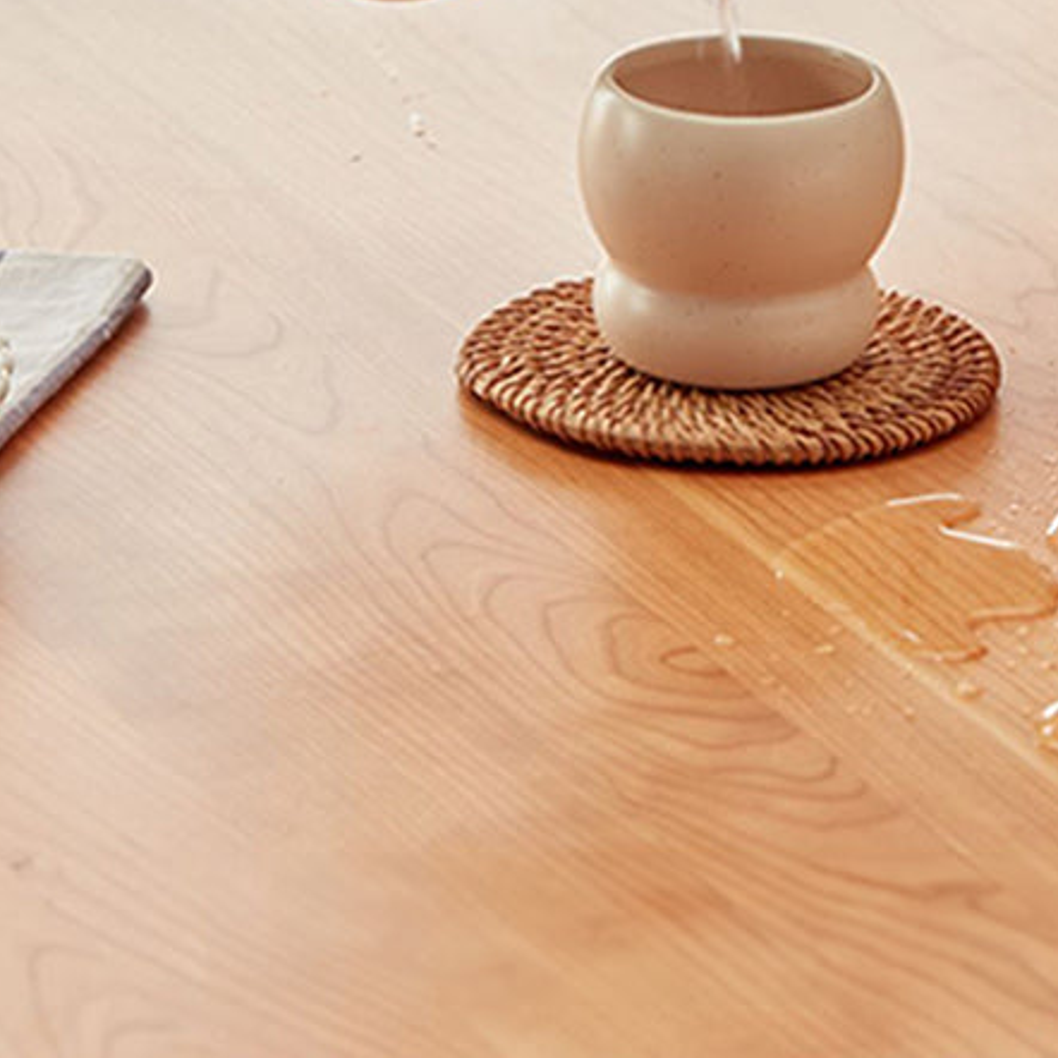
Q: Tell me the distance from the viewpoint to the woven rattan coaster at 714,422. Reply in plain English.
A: I'd say 115.9cm.
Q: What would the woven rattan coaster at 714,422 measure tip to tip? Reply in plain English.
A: It comes to about 13.4cm.
